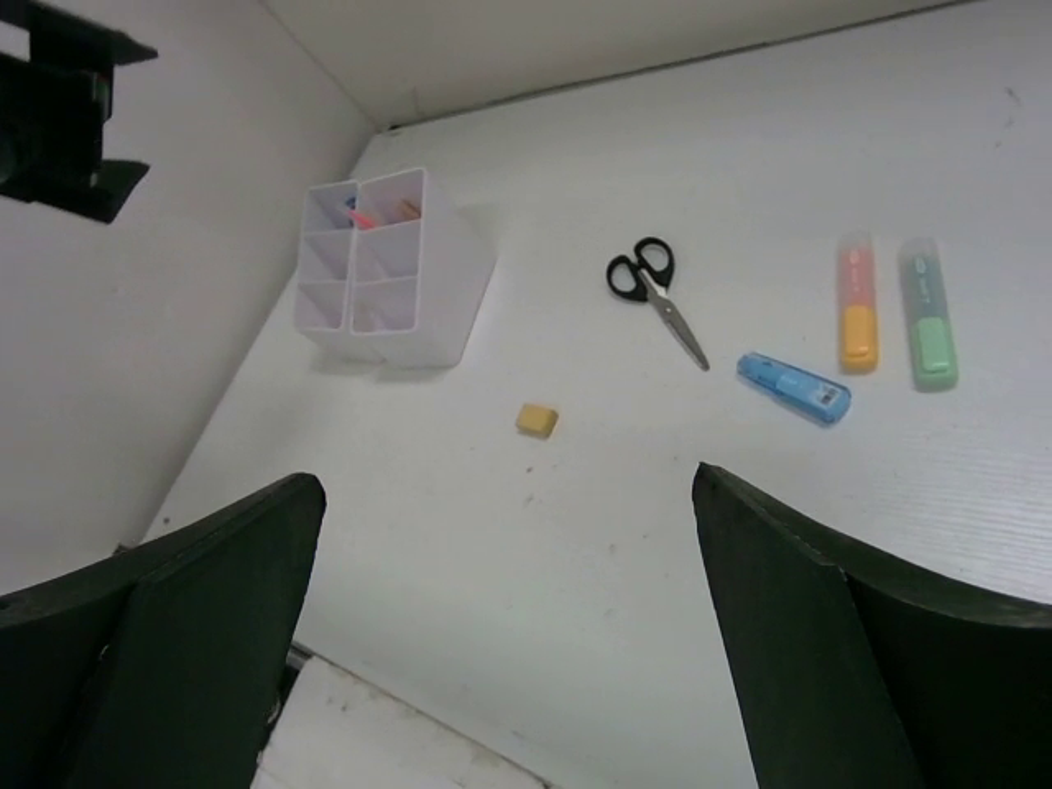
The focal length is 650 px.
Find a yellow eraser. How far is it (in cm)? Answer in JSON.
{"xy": [535, 419], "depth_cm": 56.8}
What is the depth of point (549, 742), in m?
0.437
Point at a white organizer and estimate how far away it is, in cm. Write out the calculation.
Location: (392, 291)
Endpoints: (386, 362), (404, 171)
Span in pixels = √((404 - 386)² + (362 - 171)²) = 192 px
Real span ≈ 19.4 cm
Distance from the camera = focal length × real span / span in pixels = 650 × 19.4 / 192 = 65.7 cm
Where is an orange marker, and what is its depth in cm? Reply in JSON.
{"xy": [860, 346], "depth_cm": 44.3}
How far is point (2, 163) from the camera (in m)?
0.390
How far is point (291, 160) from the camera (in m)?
0.960
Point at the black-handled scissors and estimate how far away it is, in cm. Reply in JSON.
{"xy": [651, 270], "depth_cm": 58.4}
